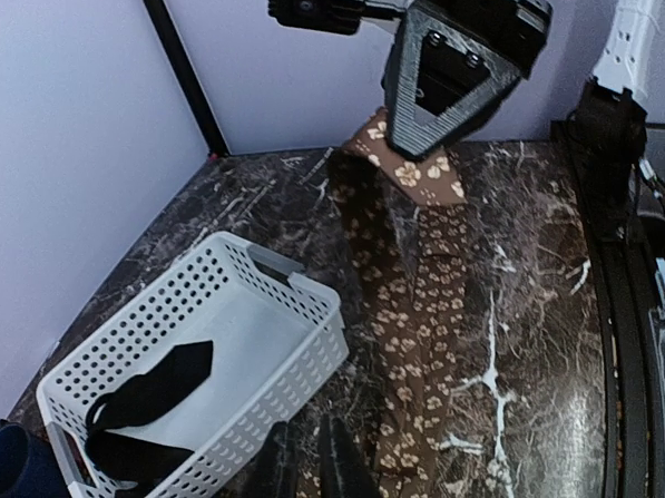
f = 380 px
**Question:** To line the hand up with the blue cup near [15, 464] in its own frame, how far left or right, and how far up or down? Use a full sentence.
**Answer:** The sideways and vertical offset from the gripper's axis to the blue cup near [15, 464] is 31.1 cm to the left and 25.7 cm down.

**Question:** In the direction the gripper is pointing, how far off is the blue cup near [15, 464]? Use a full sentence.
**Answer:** Ignoring sideways offset, the blue cup near [15, 464] is ahead of the fingertips along the approach axis by 9.0 cm.

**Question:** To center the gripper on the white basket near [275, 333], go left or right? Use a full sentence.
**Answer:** Compared with the jaws, the white basket near [275, 333] is off to the left.

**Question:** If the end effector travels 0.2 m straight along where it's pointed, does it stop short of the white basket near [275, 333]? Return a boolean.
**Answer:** True

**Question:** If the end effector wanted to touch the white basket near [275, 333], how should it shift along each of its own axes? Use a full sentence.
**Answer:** Measured from the fingertips in the gripper's own frame, the white basket near [275, 333] lies 3.0 cm to the left, 18.2 cm down and 26.8 cm forward.

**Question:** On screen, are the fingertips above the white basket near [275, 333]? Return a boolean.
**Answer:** False.

